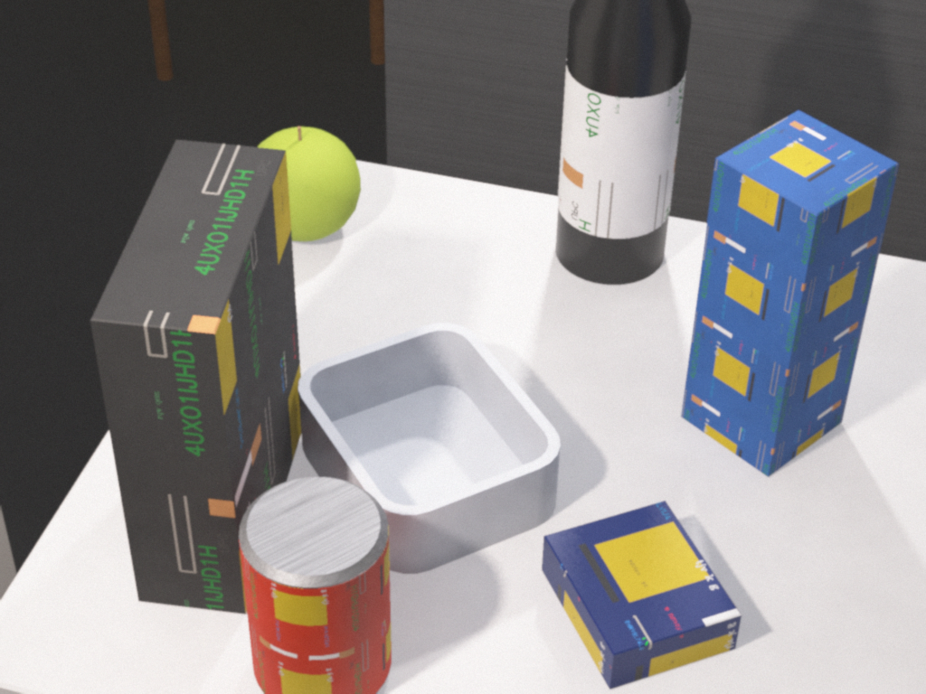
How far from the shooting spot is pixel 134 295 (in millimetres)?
829

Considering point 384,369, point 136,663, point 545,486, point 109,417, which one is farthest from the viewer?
point 384,369

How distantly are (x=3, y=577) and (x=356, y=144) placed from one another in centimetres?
132.9

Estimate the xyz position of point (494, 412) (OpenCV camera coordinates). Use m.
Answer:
(0.019, 0.040, 1.046)

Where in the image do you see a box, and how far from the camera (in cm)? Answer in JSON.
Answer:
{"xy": [784, 287], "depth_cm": 94.4}

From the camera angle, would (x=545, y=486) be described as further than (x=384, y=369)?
No

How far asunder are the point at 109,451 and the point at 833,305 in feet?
1.435

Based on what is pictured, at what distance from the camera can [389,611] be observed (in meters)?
0.884

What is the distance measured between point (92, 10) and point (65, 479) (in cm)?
122.7

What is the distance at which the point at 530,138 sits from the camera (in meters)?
1.542

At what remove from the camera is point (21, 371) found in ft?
8.047

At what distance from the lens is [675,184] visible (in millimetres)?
1530

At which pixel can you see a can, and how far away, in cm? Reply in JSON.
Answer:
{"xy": [317, 588], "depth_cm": 82.4}

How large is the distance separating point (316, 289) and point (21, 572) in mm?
294

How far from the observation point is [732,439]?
1.040 meters

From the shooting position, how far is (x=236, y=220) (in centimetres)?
87.5

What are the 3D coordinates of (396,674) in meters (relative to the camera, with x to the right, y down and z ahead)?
(-0.035, 0.175, 0.917)

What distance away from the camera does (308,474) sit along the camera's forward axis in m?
1.027

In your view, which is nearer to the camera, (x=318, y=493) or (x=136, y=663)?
(x=318, y=493)
